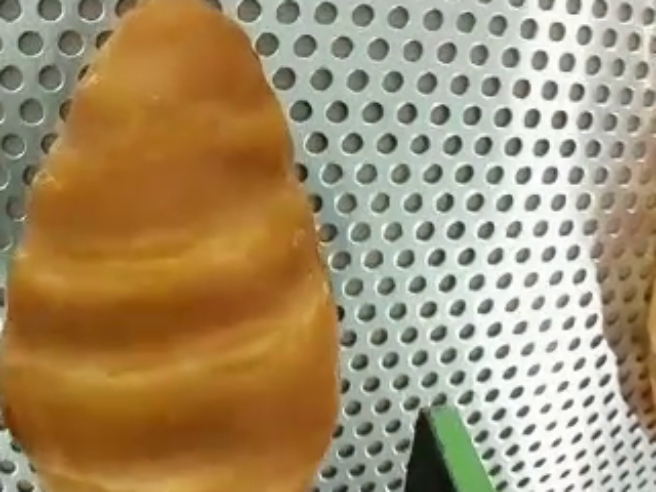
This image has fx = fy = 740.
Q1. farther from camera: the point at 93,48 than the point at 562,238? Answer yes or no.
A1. no

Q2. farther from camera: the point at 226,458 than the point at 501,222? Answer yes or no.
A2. no

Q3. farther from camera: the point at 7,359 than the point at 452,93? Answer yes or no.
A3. no

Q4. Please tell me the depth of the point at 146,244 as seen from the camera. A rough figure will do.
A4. about 5 in

